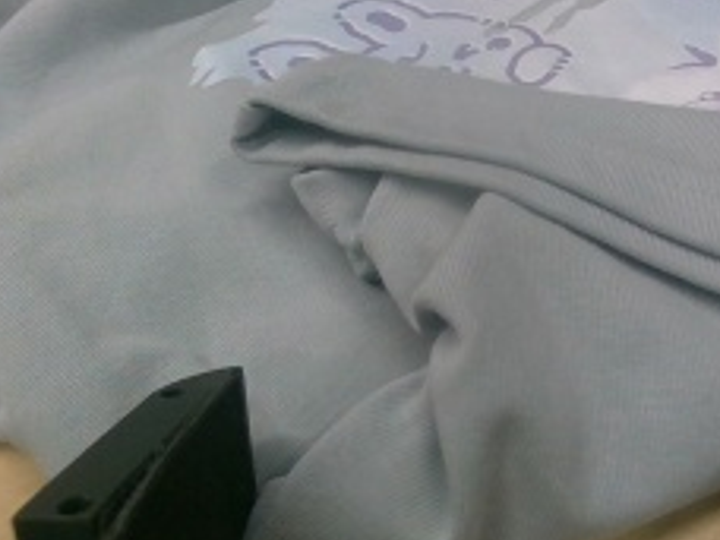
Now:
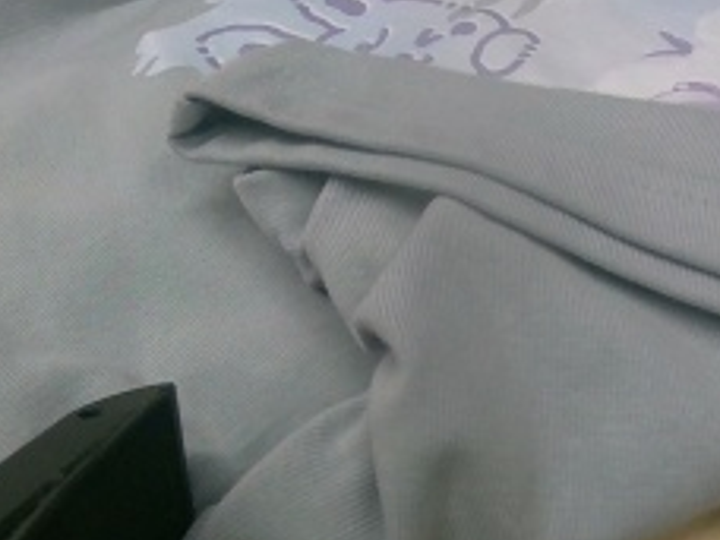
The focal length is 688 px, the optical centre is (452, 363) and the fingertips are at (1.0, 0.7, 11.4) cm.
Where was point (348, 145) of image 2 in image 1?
[400, 146]
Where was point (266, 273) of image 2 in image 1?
[319, 266]
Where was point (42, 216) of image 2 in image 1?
[114, 212]
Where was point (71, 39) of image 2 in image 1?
[131, 54]
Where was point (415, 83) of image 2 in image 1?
[460, 91]
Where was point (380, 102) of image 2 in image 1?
[429, 108]
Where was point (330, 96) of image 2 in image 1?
[381, 102]
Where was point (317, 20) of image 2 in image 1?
[359, 36]
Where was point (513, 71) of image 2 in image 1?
[547, 81]
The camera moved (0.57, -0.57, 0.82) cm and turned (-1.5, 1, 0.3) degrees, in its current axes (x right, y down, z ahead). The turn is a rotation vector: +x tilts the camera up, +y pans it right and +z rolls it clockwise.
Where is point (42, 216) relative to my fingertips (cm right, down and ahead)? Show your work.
Same point in image 1: (114, 212)
Lens distortion: small
Without the rotation = (114, 212) rotated by (1.5, -1, -0.3) degrees = (96, 193)
Disparity in x = 96 - 42 = 54 px
Pixels from centre = 96 - 452 = -356 px
Depth = (focal length * move right - pixels from centre * move ahead) / disparity = (688 * 0.57 - (-356) * 0.82) / 54 = (392.16 - (-291.92)) / 54 = 684.08 / 54 = 12.7 cm
Right of the camera = (x - centre x) * depth / focal length = (42 - 452) * 12.7 / 688 = -7.6 cm
Down from the camera = (y - centre y) * depth / focal length = (216 - 363) * 12.7 / 688 = -2.7 cm
From the fingertips = (right, down, depth) - fingertips = (-7.6, -2.7, 12.7) - (1.0, 0.7, 11.4) = (-8.6, -3.4, 1.3) cm
Between the fingers? no
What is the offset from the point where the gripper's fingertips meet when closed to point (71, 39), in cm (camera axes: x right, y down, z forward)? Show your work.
Same point in image 1: (131, 54)
Lens distortion: small
Without the rotation = (131, 54) rotated by (1.5, -1, -0.3) degrees = (110, 31)
Disparity in x = 110 - 71 = 39 px
Pixels from centre = 110 - 452 = -342 px
Depth = (focal length * move right - pixels from centre * move ahead) / disparity = (688 * 0.57 - (-342) * 0.82) / 39 = (392.16 - (-280.44)) / 39 = 672.6 / 39 = 17.2 cm
Right of the camera = (x - centre x) * depth / focal length = (71 - 452) * 17.2 / 688 = -9.5 cm
Down from the camera = (y - centre y) * depth / focal length = (39 - 363) * 17.2 / 688 = -8.1 cm
From the fingertips = (right, down, depth) - fingertips = (-9.5, -8.1, 17.2) - (1.0, 0.7, 11.4) = (-10.5, -8.8, 5.8) cm
Between the fingers? no
